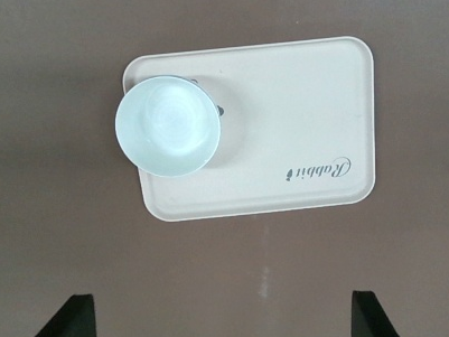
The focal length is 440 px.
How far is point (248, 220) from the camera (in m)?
0.595
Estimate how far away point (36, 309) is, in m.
0.625
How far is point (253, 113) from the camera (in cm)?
55.2
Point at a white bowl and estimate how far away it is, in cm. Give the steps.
Pixel: (166, 118)
Edge pixels: (115, 126), (220, 126)
Apparent size = 220 − 115 = 105 px
Actual size ≈ 11.9 cm
Distance from the camera = focal length × actual size ÷ apparent size = 440 × 11.9 ÷ 105 = 49.9 cm
